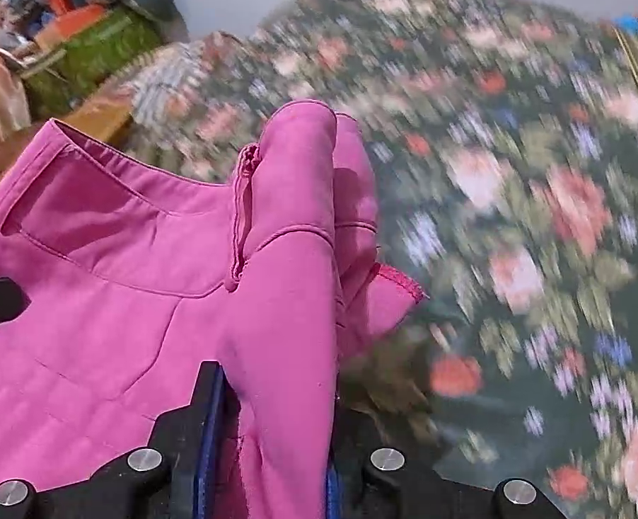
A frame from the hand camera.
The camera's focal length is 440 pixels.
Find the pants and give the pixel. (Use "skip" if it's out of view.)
<102, 311>
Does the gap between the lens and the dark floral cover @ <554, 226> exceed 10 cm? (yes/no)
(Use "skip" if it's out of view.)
Yes.
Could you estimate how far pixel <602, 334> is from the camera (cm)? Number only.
21.0
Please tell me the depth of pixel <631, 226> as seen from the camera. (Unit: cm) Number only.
22.8
